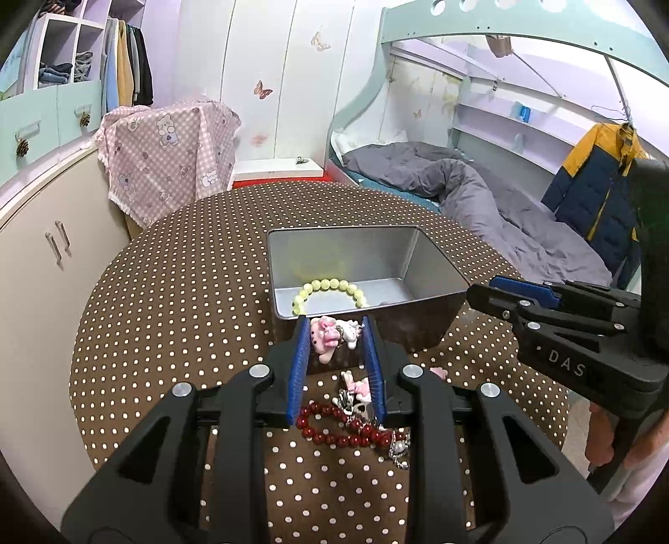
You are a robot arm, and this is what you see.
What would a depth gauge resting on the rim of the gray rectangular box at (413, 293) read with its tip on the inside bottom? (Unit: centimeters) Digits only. 6.1
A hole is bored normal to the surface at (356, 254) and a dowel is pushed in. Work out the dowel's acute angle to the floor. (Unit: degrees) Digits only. 2
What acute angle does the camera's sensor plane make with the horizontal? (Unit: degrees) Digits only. 50
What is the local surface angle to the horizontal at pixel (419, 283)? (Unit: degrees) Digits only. 88
